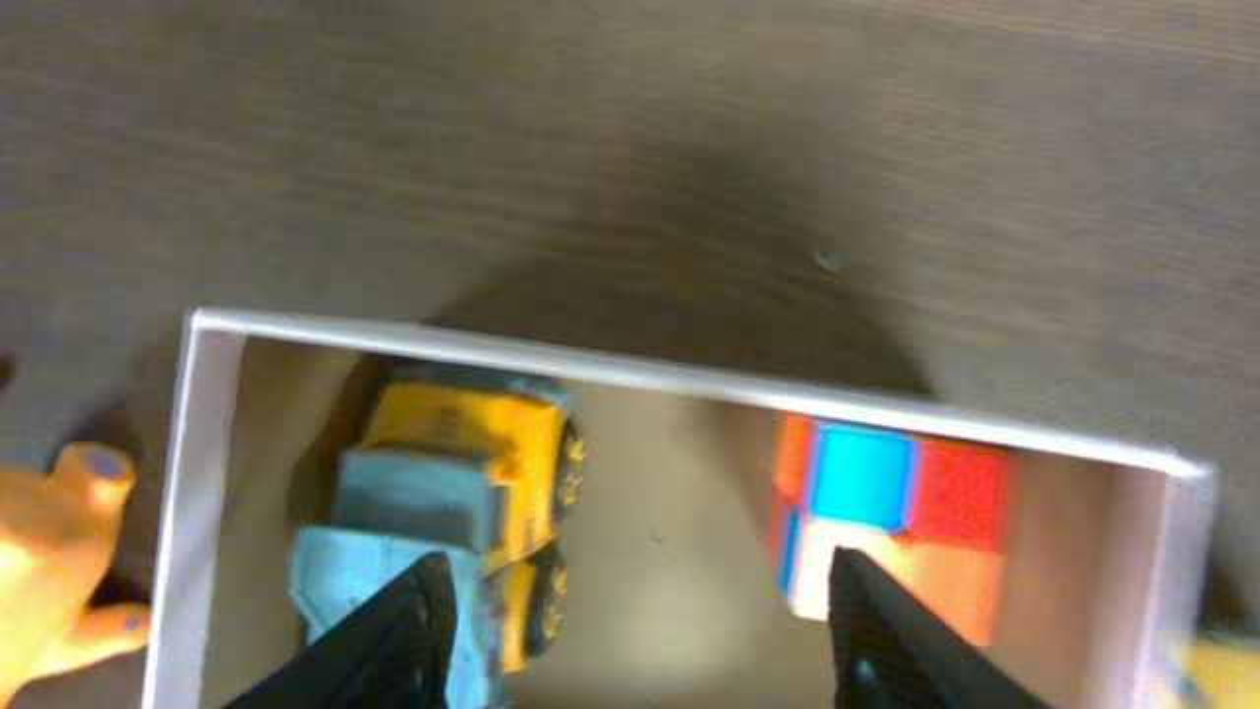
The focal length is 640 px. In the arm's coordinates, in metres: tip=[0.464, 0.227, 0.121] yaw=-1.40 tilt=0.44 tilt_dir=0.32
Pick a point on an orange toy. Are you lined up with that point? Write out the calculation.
Orange toy: at (60, 509)
Going straight down, the gripper lands at: (650, 457)
Offset right in the image ~ -0.184 m
Offset up in the image ~ -0.015 m
Image right, in the arm's axes = (cos(yaw), sin(yaw)) = (cos(-1.40), sin(-1.40)) = (0.170, -0.985)
Image up, in the arm's axes = (-sin(yaw), cos(yaw)) = (0.985, 0.170)
Move = offset right * image right + offset up * image up = -0.184 * (0.170, -0.985) + (-0.015) * (0.985, 0.170) = (-0.046, 0.179) m
New position = tip + move = (0.464, 0.227) + (-0.046, 0.179) = (0.418, 0.406) m
Length of the move = sqrt((-0.046)**2 + 0.179**2) = 0.185 m
Lined up (within 0.02 m)? 0.185 >= 0.02, so no
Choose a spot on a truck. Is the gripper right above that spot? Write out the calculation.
Truck: at (461, 465)
Going straight down, the gripper lands at: (650, 457)
Offset right in the image ~ -0.043 m
Offset up in the image ~ 0.007 m
Image right, in the arm's axes = (cos(yaw), sin(yaw)) = (cos(-1.40), sin(-1.40)) = (0.170, -0.985)
Image up, in the arm's axes = (-sin(yaw), cos(yaw)) = (0.985, 0.170)
Move = offset right * image right + offset up * image up = -0.043 * (0.170, -0.985) + 0.007 * (0.985, 0.170) = (0.000, 0.044) m
New position = tip + move = (0.464, 0.227) + (0.000, 0.044) = (0.464, 0.271) m
Length of the move = sqrt(0.000**2 + 0.044**2) = 0.044 m
Lined up (within 0.02 m)? 0.044 >= 0.02, so no
